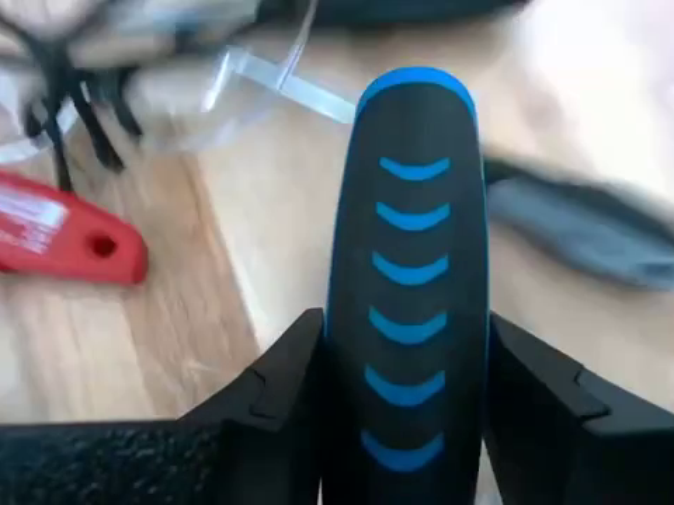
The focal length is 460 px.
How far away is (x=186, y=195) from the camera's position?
0.156 metres

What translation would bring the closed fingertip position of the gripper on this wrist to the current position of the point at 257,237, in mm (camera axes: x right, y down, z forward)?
(-43, -24, 45)

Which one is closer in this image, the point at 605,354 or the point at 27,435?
the point at 27,435

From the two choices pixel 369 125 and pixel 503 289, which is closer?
pixel 369 125

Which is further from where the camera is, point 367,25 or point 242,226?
point 367,25

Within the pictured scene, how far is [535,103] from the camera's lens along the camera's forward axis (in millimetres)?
195

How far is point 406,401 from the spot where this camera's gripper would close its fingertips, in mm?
34

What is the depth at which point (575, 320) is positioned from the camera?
6.28 inches

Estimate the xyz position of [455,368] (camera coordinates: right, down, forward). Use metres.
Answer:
(0.020, 0.020, 0.077)

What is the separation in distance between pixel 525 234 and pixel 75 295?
15.5 centimetres

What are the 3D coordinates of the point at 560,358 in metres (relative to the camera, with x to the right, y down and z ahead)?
(0.039, 0.018, 0.076)

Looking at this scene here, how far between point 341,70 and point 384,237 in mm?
126

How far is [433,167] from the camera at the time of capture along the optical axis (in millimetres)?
83

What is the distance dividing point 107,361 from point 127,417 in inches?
0.68

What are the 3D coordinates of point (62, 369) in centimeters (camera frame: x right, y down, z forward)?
(-7.7, 3.3, 13.1)

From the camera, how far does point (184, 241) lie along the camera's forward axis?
0.491ft

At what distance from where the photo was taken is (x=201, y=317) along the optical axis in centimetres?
14.2

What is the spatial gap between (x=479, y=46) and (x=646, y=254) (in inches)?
4.60

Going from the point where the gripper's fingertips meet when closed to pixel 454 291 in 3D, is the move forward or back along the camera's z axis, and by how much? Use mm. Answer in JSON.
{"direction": "back", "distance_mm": 29}

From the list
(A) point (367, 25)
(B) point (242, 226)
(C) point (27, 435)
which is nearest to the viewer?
(C) point (27, 435)

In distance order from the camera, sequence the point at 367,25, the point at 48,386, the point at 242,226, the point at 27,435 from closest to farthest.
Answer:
the point at 27,435
the point at 48,386
the point at 242,226
the point at 367,25

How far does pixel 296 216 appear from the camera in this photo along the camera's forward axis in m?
0.159

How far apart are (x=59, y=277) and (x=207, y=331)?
47 millimetres

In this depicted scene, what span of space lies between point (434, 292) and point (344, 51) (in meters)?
0.144

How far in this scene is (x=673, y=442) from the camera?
4.2 cm

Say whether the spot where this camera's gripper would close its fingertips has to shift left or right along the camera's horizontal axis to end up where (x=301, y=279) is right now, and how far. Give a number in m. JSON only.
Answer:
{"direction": "left", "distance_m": 0.028}

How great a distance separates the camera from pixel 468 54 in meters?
0.200
